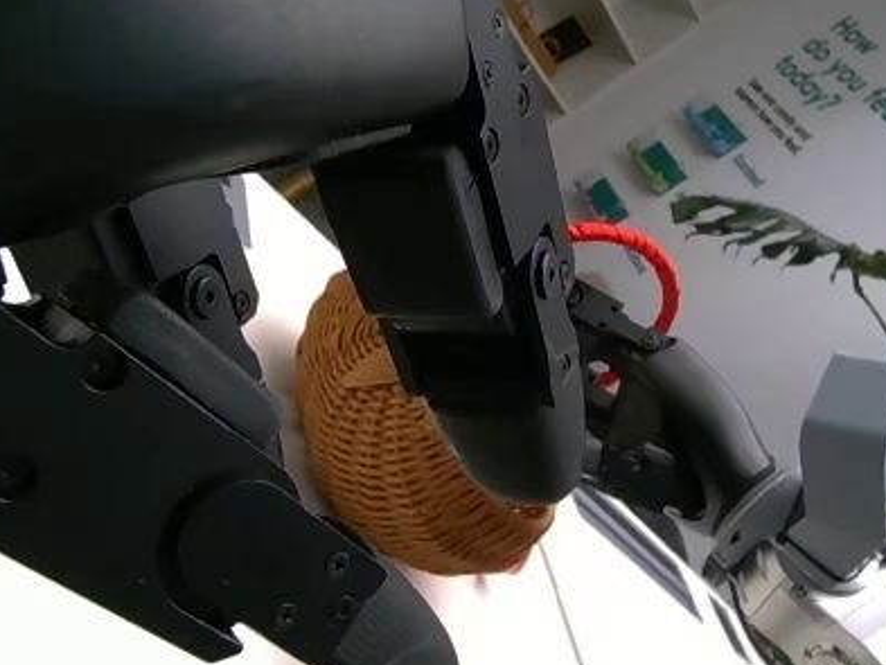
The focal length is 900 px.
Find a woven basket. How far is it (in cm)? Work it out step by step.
Pixel: (391, 476)
Opposite edges: (299, 346), (496, 571)
Apparent size = sqrt((496 - 299)^2 + (571 - 346)^2) = 299 px
Physical size: about 15.1 cm
Depth = focal length * physical size / apparent size = 900 * 15.1 / 299 = 45.5 cm
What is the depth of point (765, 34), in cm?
329.5
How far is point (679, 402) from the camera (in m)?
0.424
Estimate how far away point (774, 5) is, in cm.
333.4
